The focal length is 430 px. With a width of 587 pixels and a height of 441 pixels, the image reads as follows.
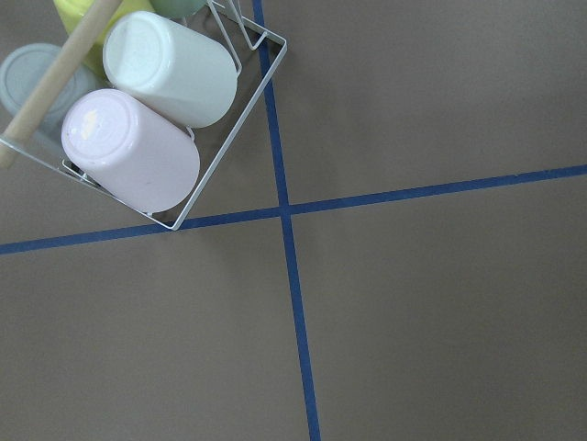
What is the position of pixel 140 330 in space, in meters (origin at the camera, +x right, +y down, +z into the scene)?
(-0.148, 0.104, 0.413)

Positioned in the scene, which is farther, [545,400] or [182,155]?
[545,400]

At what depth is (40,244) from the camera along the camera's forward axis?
0.427m

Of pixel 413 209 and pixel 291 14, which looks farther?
pixel 291 14

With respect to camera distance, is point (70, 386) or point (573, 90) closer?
point (70, 386)

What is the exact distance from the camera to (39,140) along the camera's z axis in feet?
1.017

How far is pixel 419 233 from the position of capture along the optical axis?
1.376 ft

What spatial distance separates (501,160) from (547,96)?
0.277ft

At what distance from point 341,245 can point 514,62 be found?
0.860 ft

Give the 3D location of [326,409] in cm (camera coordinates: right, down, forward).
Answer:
(3.0, 17.4, 40.0)

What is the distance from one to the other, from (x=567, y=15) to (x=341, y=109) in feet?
0.851

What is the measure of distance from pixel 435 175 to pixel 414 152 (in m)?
0.031

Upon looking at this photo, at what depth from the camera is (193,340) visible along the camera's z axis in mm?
411

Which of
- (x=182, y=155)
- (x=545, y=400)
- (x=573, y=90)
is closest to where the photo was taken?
(x=182, y=155)

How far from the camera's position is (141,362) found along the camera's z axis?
40.9 cm

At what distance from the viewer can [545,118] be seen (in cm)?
43.1

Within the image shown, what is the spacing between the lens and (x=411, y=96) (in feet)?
1.436

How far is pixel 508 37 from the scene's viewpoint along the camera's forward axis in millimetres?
443

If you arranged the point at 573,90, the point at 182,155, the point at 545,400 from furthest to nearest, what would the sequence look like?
the point at 573,90 > the point at 545,400 > the point at 182,155

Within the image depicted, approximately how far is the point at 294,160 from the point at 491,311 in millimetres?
240

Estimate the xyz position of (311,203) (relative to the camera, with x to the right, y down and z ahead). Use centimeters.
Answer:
(1.7, -1.9, 42.6)

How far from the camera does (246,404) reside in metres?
0.402

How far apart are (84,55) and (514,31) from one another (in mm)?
413
